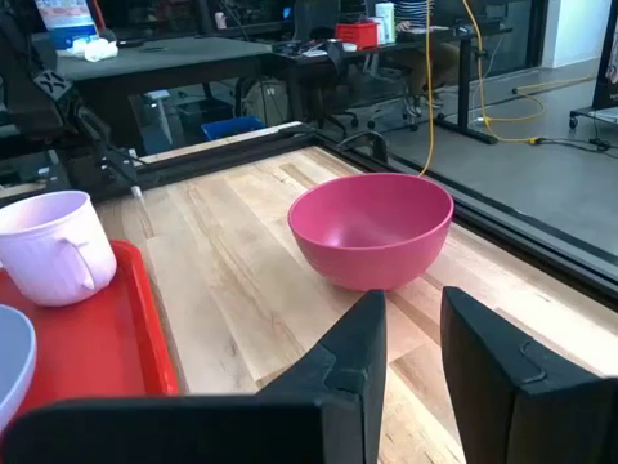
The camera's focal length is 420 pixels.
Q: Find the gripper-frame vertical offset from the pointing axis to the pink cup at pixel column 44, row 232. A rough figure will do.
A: 3 in down
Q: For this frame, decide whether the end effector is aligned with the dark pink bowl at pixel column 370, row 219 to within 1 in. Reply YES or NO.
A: NO
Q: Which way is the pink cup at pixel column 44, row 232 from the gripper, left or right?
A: left
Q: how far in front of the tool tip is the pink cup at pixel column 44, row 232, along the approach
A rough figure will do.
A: approx. 9 in
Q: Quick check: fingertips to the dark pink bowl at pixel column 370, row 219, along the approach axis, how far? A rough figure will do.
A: approx. 13 in
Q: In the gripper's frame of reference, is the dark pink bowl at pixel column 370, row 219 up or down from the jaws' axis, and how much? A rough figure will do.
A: 3 in down
